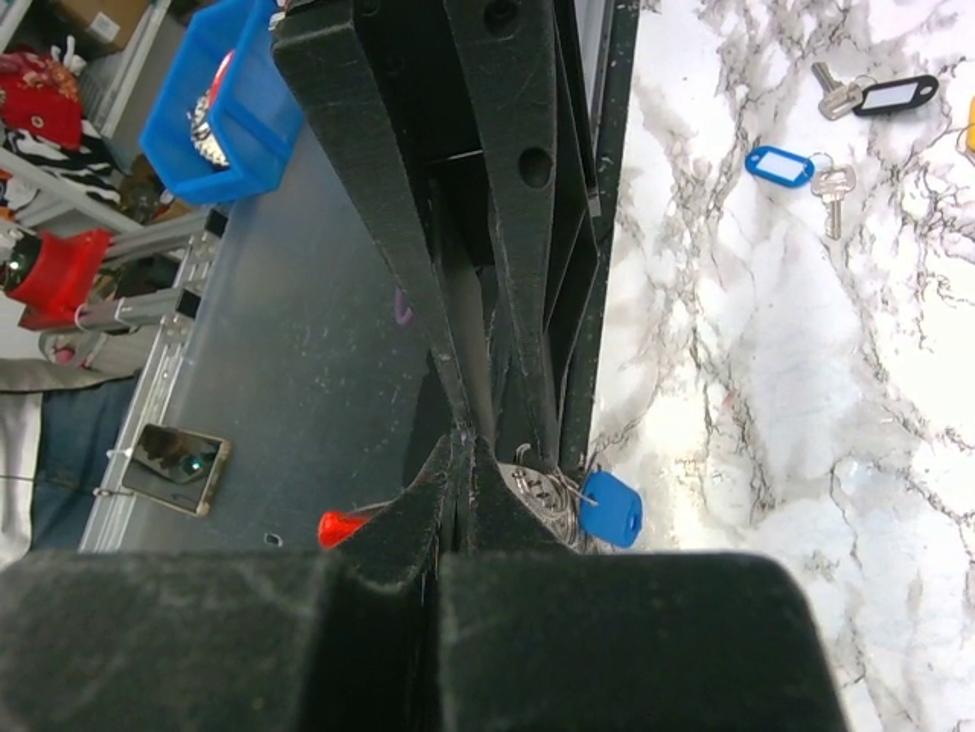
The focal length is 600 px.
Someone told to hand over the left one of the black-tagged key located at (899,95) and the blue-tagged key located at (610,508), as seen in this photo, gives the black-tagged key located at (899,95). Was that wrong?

yes

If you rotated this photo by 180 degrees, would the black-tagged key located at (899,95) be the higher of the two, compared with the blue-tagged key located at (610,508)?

no

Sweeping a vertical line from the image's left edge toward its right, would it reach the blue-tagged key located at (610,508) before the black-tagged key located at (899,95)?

yes

